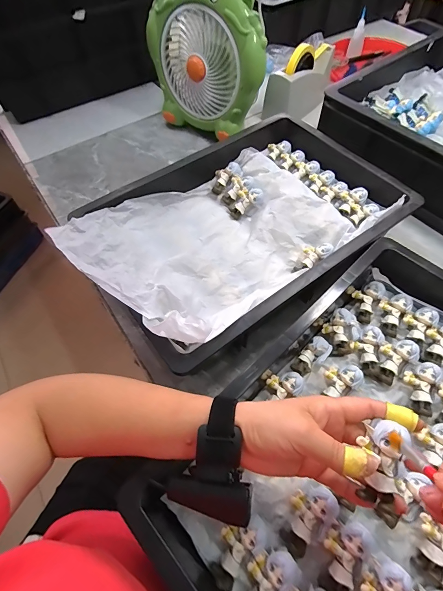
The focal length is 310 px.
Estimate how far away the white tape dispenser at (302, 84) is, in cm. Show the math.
Endpoints: (301, 43), (301, 119)
Actual size ≈ 17.9 cm
Apparent size = 119 - 43 = 76 px
Distance from the camera = focal length · actual size / apparent size = 310 · 17.9 / 76 = 73.0 cm
